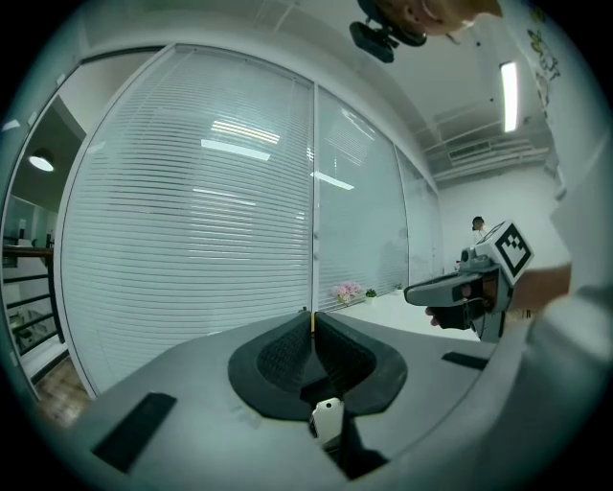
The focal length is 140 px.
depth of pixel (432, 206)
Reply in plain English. The distance from the camera to pixel (432, 206) is 2103 mm.
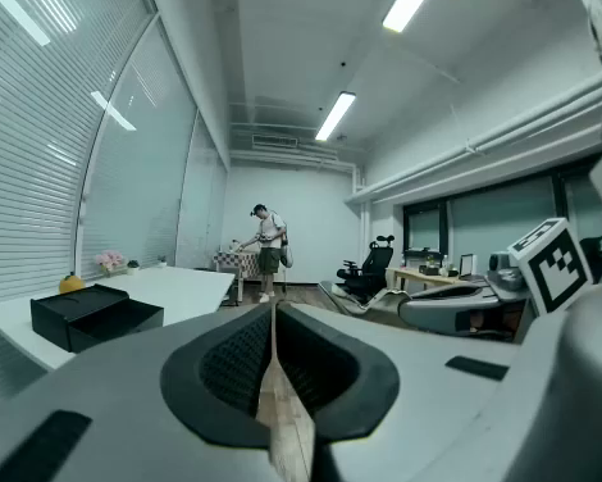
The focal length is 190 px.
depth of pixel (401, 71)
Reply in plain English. The distance from the camera to pixel (401, 71) is 2099 mm.
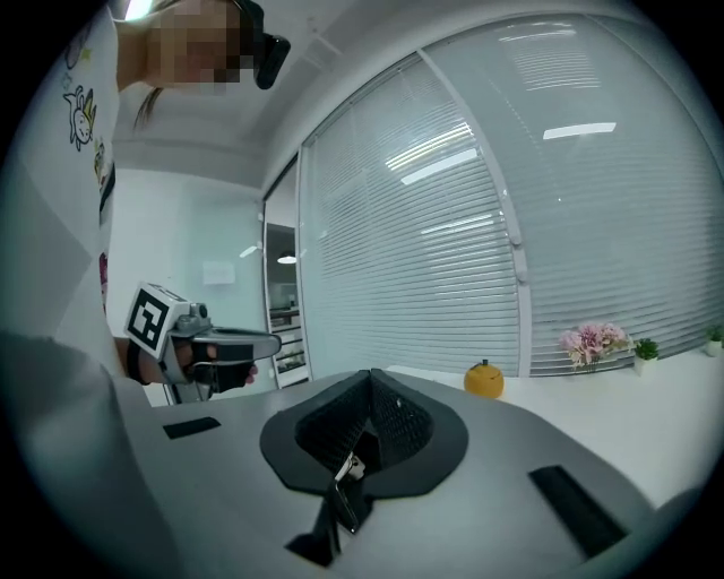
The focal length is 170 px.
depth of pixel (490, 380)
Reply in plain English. The distance from the camera to pixel (490, 380) is 301 mm.
